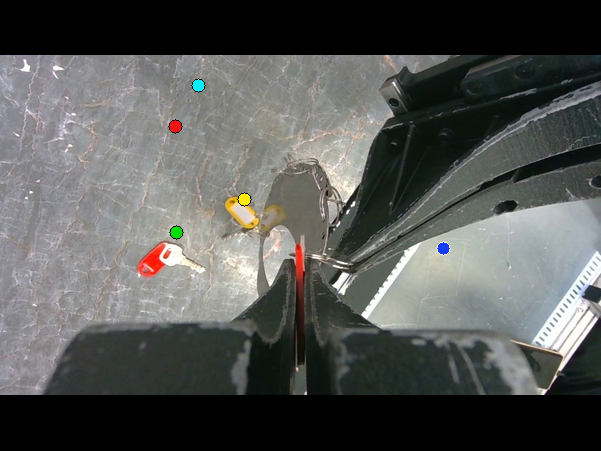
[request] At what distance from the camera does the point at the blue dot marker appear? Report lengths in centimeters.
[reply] roughly 46 cm
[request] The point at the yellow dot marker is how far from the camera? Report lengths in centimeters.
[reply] roughly 37 cm
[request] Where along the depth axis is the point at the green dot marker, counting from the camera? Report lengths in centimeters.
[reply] roughly 35 cm
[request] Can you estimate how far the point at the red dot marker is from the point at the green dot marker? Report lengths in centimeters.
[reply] roughly 12 cm
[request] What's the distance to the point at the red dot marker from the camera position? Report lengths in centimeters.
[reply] roughly 33 cm
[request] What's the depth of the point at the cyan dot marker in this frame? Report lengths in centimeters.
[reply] roughly 33 cm
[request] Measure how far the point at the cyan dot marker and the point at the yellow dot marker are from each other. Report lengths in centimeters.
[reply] roughly 13 cm
